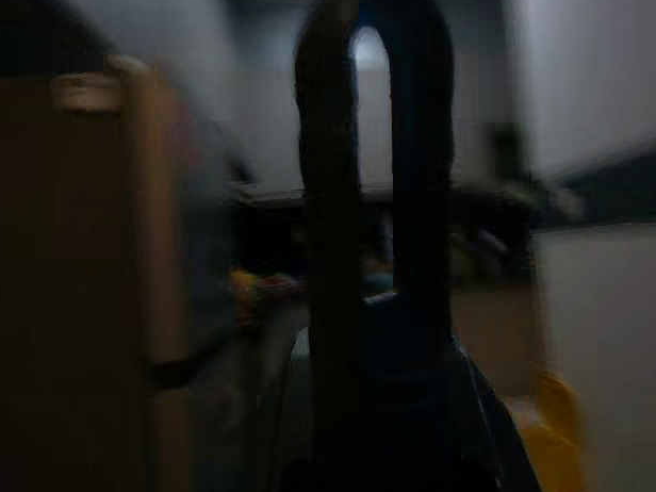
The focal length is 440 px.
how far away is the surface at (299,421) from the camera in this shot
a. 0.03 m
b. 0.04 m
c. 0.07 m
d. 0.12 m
c
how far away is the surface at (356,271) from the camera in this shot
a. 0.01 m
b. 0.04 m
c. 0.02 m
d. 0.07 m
d
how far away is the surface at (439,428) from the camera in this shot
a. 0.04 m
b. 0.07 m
b
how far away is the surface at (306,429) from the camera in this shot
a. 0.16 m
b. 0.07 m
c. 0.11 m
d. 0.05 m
b
